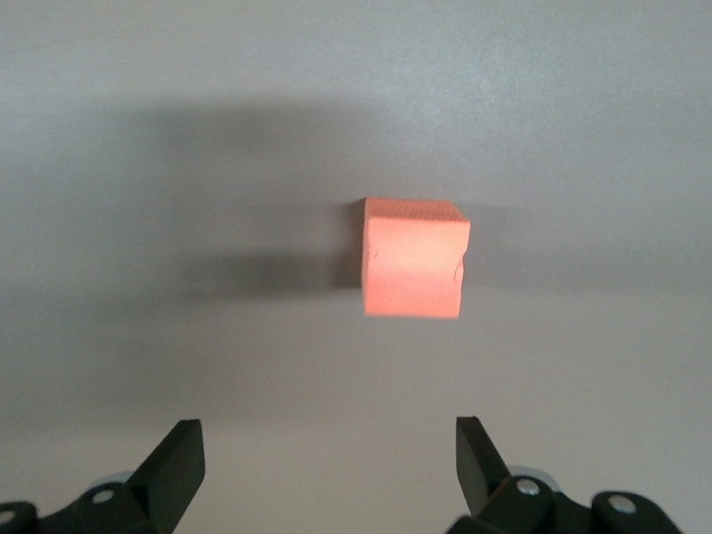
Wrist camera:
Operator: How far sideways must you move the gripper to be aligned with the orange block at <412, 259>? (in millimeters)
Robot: 43 to the right
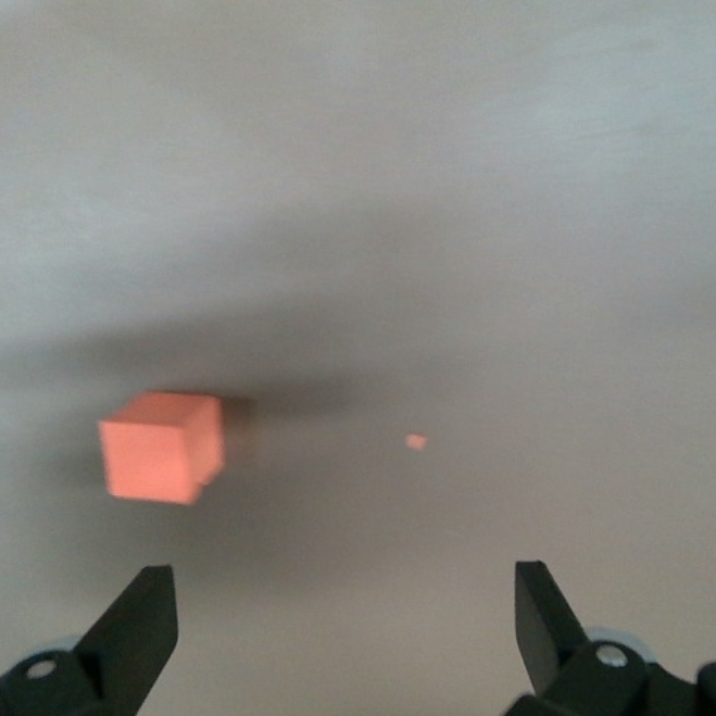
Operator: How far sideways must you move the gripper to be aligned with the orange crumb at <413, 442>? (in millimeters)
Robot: 36 to the right
